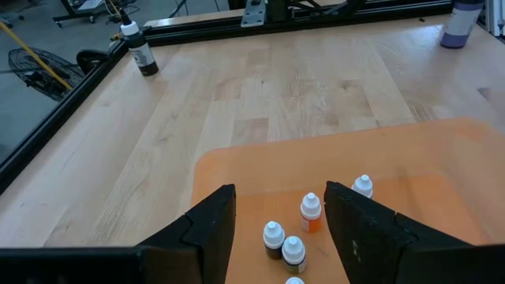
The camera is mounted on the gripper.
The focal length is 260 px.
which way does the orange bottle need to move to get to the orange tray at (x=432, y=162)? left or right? right
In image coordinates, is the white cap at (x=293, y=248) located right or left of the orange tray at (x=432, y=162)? left
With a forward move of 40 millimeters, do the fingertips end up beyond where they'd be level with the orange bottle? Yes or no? no
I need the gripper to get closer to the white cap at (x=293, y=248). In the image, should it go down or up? down
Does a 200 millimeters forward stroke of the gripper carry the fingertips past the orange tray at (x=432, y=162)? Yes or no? yes
